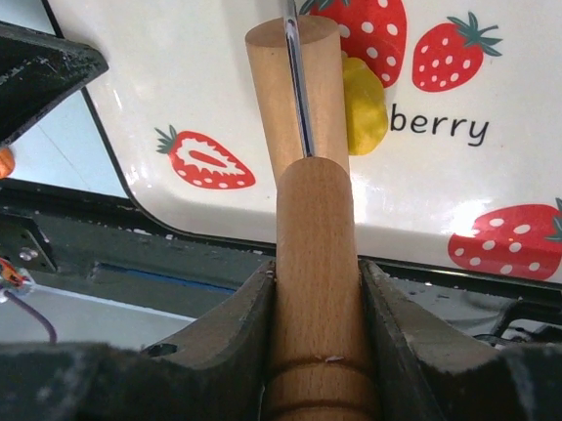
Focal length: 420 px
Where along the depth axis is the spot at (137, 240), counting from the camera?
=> 37.6 centimetres
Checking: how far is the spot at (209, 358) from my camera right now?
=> 6.6 centimetres
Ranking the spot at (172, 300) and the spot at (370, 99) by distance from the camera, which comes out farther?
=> The spot at (172, 300)
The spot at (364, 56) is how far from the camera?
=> 20.8 centimetres
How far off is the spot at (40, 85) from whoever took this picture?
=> 23.1 centimetres
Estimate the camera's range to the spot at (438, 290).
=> 30.7 centimetres
